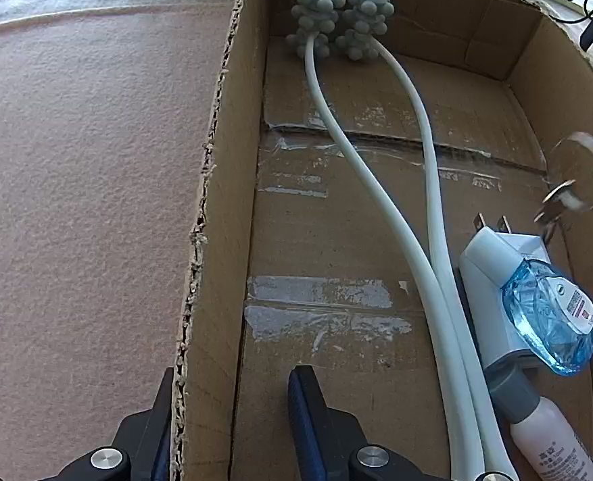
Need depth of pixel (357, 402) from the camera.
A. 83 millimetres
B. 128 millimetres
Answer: B
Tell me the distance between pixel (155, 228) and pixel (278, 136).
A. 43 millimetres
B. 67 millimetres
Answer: B
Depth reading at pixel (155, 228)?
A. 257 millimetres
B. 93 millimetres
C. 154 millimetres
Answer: C
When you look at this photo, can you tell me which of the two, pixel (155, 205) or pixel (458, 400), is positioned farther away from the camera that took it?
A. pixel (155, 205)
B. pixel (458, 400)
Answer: A
